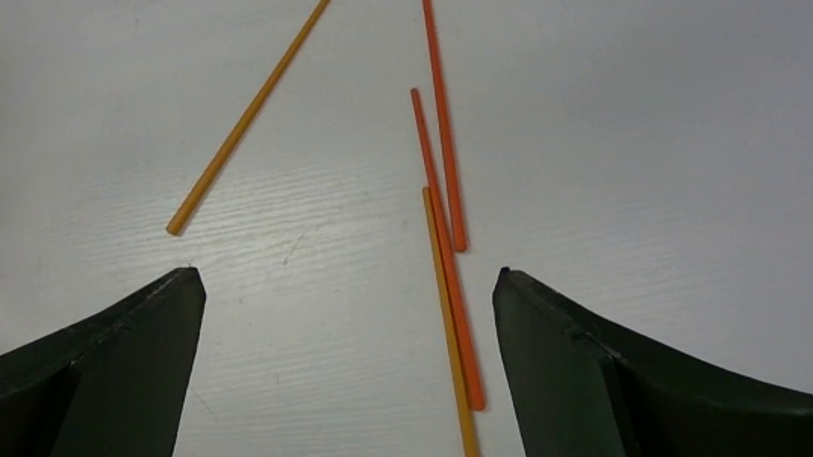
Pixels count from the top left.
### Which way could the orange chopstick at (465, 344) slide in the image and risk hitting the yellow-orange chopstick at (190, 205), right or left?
Left

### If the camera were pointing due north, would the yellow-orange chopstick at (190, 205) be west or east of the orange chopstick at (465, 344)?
West

